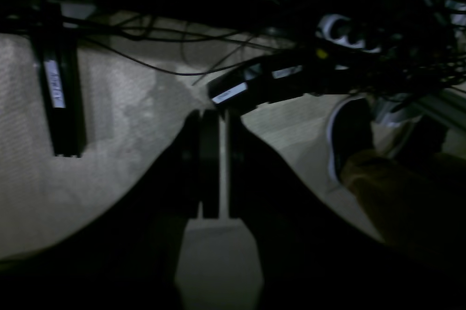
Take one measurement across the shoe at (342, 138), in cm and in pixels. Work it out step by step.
Actual size ≈ 12.1 cm
Opposite edges: (326, 140), (372, 137)
Size in the image = √((372 − 326)² + (140 − 137)²) = 46 px
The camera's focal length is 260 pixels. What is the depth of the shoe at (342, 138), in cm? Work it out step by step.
Depth = focal length × actual size / size in the image = 260 × 12.1 / 46 = 68.4 cm
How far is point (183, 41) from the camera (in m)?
0.531
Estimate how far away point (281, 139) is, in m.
0.672
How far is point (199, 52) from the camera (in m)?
0.550
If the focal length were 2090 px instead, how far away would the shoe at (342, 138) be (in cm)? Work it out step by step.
Depth = focal length × actual size / size in the image = 2090 × 12.1 / 46 = 549.8 cm
